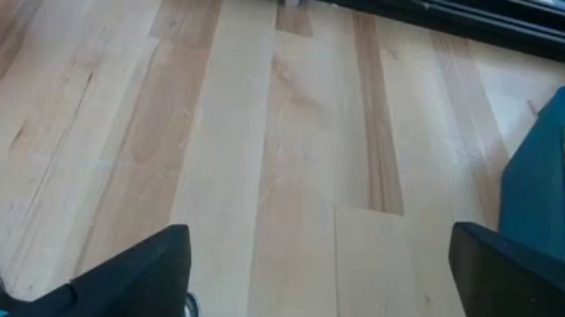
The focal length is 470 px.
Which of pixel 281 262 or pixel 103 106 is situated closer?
pixel 281 262

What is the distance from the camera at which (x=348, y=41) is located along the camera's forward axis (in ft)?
1.246

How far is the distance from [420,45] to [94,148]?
0.923 ft

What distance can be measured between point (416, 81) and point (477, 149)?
7.2cm

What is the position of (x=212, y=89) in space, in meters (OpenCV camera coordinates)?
(-0.046, -0.045, 0.306)

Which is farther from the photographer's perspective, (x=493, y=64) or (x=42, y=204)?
(x=493, y=64)

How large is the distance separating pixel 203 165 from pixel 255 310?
8.7 cm

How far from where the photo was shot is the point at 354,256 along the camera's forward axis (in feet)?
0.816

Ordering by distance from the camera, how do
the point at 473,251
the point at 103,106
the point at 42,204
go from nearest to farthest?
the point at 473,251, the point at 42,204, the point at 103,106

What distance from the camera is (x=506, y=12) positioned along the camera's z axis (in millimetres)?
454

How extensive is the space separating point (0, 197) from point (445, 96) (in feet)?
0.999

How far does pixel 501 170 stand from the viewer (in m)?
0.324

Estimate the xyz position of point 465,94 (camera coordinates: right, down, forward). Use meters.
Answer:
(0.146, -0.051, 0.372)

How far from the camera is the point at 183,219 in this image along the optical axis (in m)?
0.239

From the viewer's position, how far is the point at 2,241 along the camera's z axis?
209 mm

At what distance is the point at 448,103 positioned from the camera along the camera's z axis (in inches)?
14.08

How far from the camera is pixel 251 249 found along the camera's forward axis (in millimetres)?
237

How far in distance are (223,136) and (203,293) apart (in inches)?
3.93

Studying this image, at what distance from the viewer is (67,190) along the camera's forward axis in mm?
234

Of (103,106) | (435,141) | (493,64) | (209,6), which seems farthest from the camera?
(493,64)

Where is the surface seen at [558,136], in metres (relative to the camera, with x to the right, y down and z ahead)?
(0.153, -0.012, 0.257)

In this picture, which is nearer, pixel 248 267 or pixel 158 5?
pixel 248 267

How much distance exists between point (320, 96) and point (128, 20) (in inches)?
5.73
